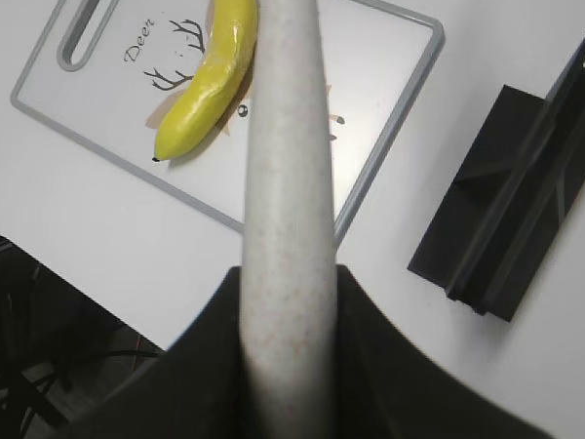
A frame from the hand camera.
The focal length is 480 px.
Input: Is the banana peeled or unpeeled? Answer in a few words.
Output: Unpeeled
Input: What's the depth of the handle at (288, 184) in this frame?
Output: approx. 98 millimeters
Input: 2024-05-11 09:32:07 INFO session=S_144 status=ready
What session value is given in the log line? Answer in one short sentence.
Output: The session value is S_144.
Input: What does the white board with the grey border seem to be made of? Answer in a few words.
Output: Plastic
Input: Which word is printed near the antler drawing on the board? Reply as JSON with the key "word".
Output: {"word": "Deer"}
